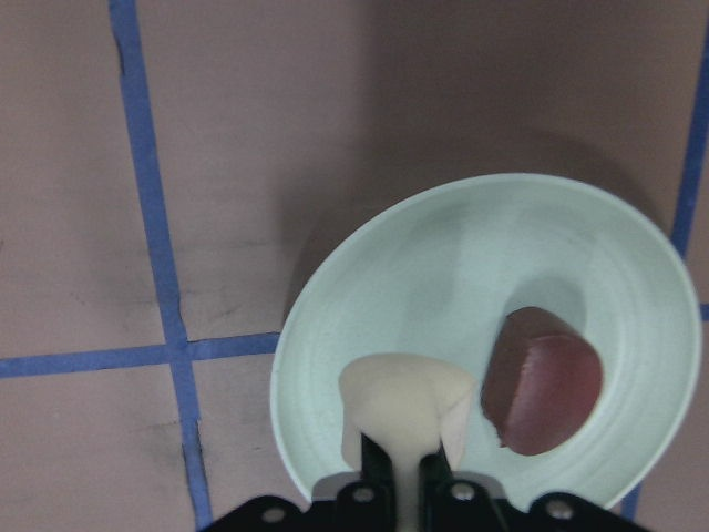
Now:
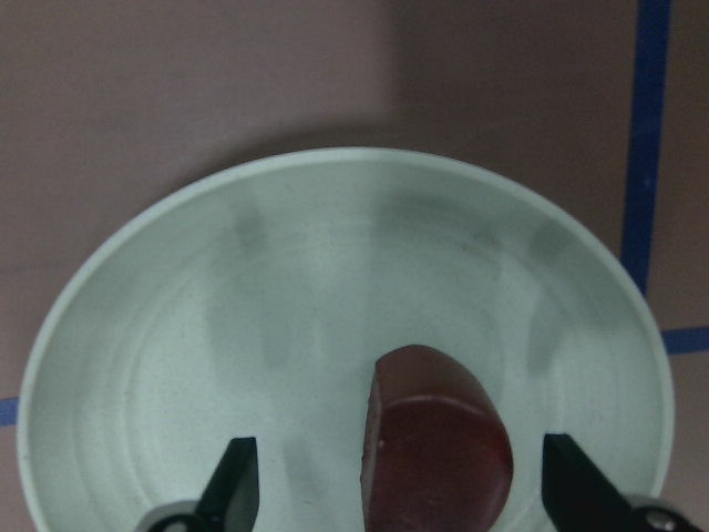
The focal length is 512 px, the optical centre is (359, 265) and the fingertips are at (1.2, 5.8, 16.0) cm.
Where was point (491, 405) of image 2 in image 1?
[588, 345]
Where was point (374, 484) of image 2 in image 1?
[515, 395]
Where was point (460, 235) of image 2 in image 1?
[568, 232]
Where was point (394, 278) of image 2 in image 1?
[520, 260]
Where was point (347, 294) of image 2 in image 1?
[487, 270]
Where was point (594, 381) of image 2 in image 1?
[645, 337]
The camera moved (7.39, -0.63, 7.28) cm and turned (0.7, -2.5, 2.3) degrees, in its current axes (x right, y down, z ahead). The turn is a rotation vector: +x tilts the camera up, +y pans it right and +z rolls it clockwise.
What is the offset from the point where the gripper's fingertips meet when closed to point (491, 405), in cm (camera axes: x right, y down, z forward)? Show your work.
Match in image 1: (588, 345)
Lens distortion: small
Without the rotation = (588, 345) rotated by (-0.7, 2.5, -2.3) degrees = (619, 343)
Parallax in x = 619 - 491 = 128 px
Pixels from centre = 619 - 359 = 260 px
Depth = (focal length · move right - pixels from centre · move ahead) / parallax = (512 · 7.39 - 260 · 7.28) / 128 = (3783.68 - 1892.8) / 128 = 1890.88 / 128 = 14.8 cm
Right of the camera = (x - centre x) · depth / focal length = (491 - 359) · 14.8 / 512 = 3.8 cm
Down from the camera = (y - centre y) · depth / focal length = (405 - 265) · 14.8 / 512 = 4.0 cm
From the fingertips = (right, down, depth) - fingertips = (3.8, 4.0, 14.8) - (1.2, 5.8, 16.0) = (2.6, -1.8, -1.2) cm
Is that point where the fingertips would close? no
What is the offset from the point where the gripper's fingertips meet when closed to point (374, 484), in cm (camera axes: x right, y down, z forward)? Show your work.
Match in image 1: (515, 395)
Lens distortion: small
Without the rotation = (515, 395) rotated by (-0.7, 2.5, -2.3) degrees = (546, 397)
Parallax in x = 546 - 374 = 172 px
Pixels from centre = 546 - 359 = 187 px
Depth = (focal length · move right - pixels from centre · move ahead) / parallax = (512 · 7.39 - 187 · 7.28) / 172 = (3783.68 - 1361.36) / 172 = 2422.32 / 172 = 14.1 cm
Right of the camera = (x - centre x) · depth / focal length = (374 - 359) · 14.1 / 512 = 0.4 cm
Down from the camera = (y - centre y) · depth / focal length = (484 - 265) · 14.1 / 512 = 6.0 cm
From the fingertips = (right, down, depth) - fingertips = (0.4, 6.0, 14.1) - (1.2, 5.8, 16.0) = (-0.8, 0.2, -1.9) cm
Is that point where the fingertips would close? yes
